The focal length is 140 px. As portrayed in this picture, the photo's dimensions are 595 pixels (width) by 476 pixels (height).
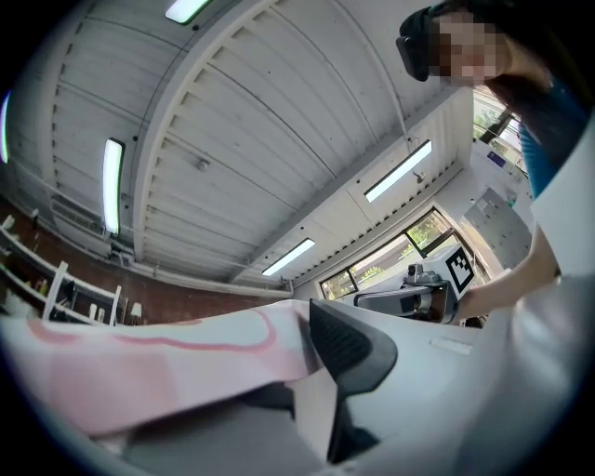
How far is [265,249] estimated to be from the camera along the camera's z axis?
7.698 ft

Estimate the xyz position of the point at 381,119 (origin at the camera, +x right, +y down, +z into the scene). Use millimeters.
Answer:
(1007, -1426, 1267)

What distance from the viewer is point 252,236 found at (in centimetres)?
225.7

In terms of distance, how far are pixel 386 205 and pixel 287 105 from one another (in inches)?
98.43

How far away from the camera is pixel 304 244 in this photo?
2158 millimetres

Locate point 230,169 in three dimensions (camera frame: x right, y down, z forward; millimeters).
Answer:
(-760, -728, 1364)

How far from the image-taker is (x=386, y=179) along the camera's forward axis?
153.7 centimetres

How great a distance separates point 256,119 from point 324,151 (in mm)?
828

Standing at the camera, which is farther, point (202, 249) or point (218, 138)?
point (202, 249)

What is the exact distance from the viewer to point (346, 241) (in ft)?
10.49

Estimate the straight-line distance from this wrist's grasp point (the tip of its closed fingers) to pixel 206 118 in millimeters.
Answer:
1630

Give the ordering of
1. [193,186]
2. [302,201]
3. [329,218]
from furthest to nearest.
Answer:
[329,218]
[302,201]
[193,186]

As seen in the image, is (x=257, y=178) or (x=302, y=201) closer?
(x=257, y=178)

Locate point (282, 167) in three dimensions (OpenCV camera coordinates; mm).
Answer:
(-198, -790, 1522)

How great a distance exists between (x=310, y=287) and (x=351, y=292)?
1.14 m

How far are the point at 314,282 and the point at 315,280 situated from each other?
59mm

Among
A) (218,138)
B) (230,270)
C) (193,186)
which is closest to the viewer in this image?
(218,138)

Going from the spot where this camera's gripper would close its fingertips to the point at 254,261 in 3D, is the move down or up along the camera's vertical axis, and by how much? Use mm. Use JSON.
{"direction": "down", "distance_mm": 426}

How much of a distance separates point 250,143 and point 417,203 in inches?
131.60

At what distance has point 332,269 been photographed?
3.66m

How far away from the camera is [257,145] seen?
125.8 cm

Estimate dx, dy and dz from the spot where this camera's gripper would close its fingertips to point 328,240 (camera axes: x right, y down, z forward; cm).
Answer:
(62.1, 4.5, 284.1)

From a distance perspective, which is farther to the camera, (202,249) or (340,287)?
(340,287)

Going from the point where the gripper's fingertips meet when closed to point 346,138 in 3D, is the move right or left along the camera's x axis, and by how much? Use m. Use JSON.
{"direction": "right", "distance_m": 0.545}

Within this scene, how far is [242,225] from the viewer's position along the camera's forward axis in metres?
2.01

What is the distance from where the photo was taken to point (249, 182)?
1.55 m

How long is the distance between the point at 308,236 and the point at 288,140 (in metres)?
1.72
